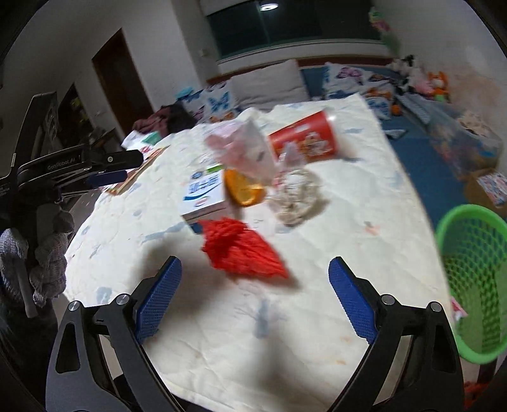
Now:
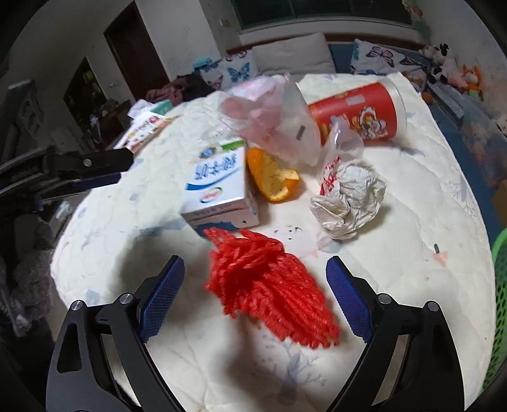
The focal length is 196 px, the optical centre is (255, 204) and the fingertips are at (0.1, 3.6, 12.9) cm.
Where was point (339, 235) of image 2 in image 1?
[288, 221]
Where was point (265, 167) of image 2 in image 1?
[238, 183]
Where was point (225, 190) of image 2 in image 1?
[211, 197]
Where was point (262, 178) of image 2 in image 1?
[237, 190]
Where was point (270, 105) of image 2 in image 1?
[238, 140]
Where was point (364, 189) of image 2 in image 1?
[300, 188]
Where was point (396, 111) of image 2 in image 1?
[332, 132]
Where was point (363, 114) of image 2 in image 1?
[307, 138]
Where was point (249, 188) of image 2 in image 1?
[228, 196]
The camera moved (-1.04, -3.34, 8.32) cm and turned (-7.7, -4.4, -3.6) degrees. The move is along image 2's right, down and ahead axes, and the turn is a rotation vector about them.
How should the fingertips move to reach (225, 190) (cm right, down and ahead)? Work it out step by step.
Same point in image 1: (211, 197)
Lens distortion: small
With the camera's turn undone = (211, 197) rotated by (7.7, 4.4, 3.6) degrees = (227, 168)
Shift in y = 168 - 190 = -22 px
Pixels from centre = 168 - 204 = -36 px
Depth = (focal length × move down - pixels from centre × move ahead) / shift = (196 × (-3.34) - (-36) × 8.32) / (-22) = (-654.64 - (-299.52)) / (-22) = -355.12 / (-22) = 16.1 cm
Right of the camera = (x - centre x) × depth / focal length = (225 - 255) × 16.1 / 196 = -2.5 cm
Down from the camera = (y - centre y) × depth / focal length = (190 - 204) × 16.1 / 196 = -1.2 cm
Offset = (right, down, depth) - fingertips = (-2.5, -1.2, 16.1) - (0.1, 3.6, 12.9) = (-2.6, -4.8, 3.2) cm
Between the fingers? no
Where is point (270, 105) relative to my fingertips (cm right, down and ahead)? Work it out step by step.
Same point in image 1: (238, 140)
Lens distortion: too large to triangulate
Estimated depth ≈ 15.5 cm
Right of the camera ≈ 1.3 cm
Down from the camera ≈ -8.7 cm
Offset = (right, down, depth) - fingertips = (1.3, -8.7, 15.5) - (0.1, 3.6, 12.9) = (1.2, -12.3, 2.6) cm
Between the fingers? no
